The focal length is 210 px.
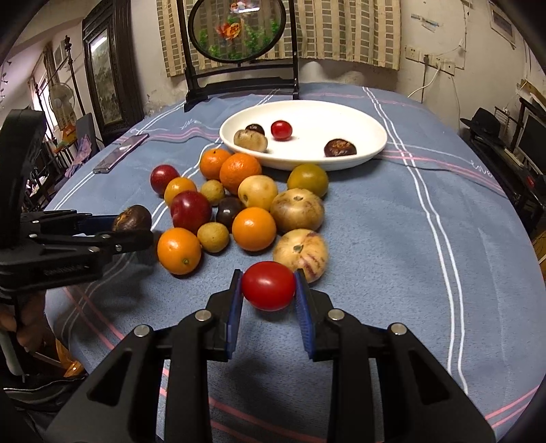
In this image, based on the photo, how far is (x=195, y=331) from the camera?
65 mm

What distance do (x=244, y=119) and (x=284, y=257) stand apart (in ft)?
0.975

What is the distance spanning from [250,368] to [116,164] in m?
0.454

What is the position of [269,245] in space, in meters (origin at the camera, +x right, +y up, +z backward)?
(-0.001, -0.020, -0.176)

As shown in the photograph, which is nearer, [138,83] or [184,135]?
[184,135]

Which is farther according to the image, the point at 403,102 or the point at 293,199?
the point at 403,102

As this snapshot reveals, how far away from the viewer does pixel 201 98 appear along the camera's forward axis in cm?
59.9

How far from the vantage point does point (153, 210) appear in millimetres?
226

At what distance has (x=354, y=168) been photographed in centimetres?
24.5

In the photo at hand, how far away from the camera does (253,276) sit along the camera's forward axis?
0.351 ft

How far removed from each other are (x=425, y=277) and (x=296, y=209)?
12.5cm

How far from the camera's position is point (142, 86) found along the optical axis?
1.204 metres

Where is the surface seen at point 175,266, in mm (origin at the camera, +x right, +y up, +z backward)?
(-73, -33, -147)

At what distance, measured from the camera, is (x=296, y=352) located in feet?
0.373

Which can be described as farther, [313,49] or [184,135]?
[313,49]

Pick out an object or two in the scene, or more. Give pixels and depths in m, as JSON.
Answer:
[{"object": "white dish", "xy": [368, 137], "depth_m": 0.285}, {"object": "blue striped cloth", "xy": [393, 239], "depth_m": 0.166}, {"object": "small red tomato", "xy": [269, 285], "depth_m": 0.103}]

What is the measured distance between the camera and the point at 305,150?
0.917ft

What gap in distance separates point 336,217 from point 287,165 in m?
0.077
